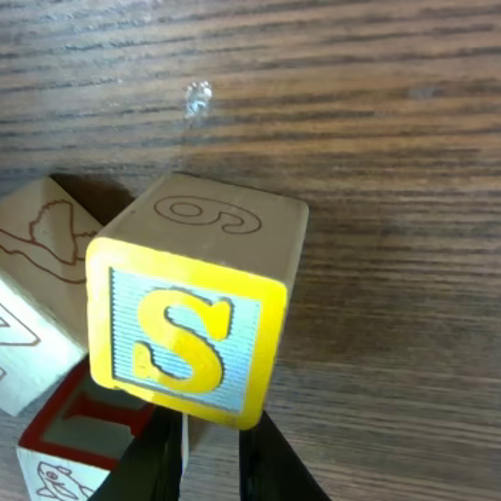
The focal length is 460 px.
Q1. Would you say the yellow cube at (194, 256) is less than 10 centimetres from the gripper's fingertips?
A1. yes

